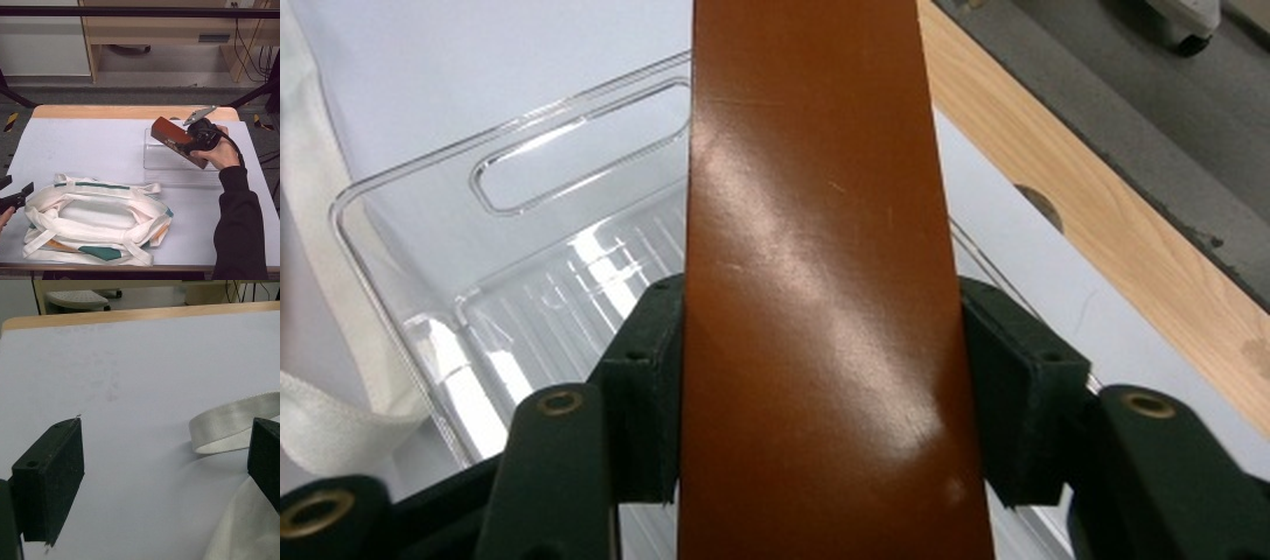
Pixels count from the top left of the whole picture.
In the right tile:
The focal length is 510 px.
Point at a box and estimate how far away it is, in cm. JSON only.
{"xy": [823, 290], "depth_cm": 8.7}
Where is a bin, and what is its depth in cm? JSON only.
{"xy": [512, 281], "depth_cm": 20.9}
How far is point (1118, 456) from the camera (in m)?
0.059
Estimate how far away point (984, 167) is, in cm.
28.0
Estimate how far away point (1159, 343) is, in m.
0.254
